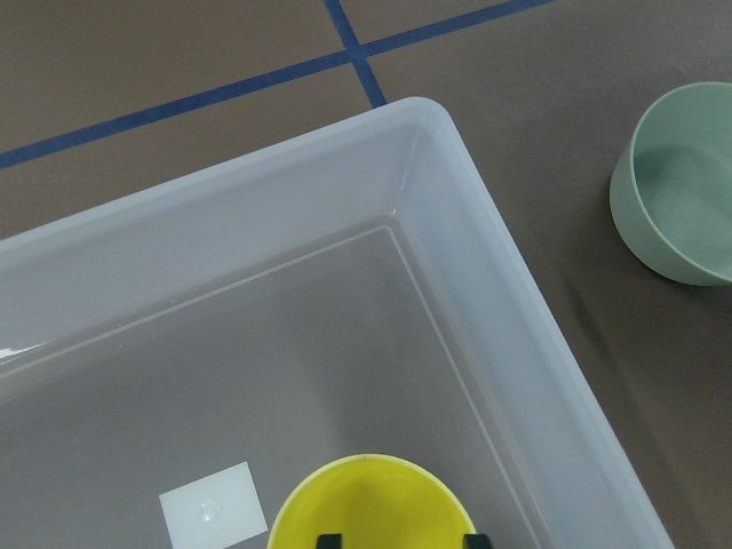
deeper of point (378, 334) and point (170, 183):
Point (378, 334)
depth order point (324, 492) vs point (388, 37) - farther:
Point (388, 37)
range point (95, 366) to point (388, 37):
26 cm
